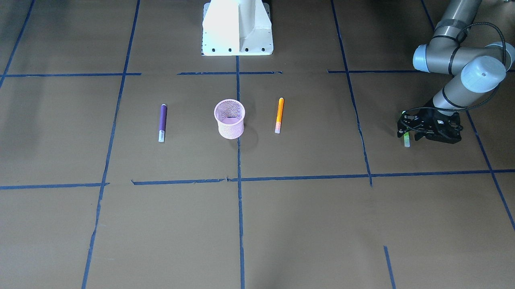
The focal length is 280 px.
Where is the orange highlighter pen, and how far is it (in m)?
(281, 102), 0.945 m
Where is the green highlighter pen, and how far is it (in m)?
(406, 137), 0.916 m
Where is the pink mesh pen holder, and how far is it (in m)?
(229, 113), 0.911 m
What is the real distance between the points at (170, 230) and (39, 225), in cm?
35.3
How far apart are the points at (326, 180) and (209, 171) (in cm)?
35.9
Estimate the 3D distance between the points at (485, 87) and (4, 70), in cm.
143.0
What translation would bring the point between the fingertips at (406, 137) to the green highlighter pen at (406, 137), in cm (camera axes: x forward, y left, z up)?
0.6, -0.6, 0.0
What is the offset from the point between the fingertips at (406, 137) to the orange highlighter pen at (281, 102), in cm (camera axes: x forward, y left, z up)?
3.5, 40.7, 11.9
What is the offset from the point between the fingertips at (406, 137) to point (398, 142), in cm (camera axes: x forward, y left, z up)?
0.3, 2.3, -1.7
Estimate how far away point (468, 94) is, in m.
0.654
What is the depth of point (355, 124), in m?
0.931
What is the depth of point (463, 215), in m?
0.818
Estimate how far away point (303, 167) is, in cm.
86.1
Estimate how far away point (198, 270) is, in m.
0.731
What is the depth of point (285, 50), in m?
1.053
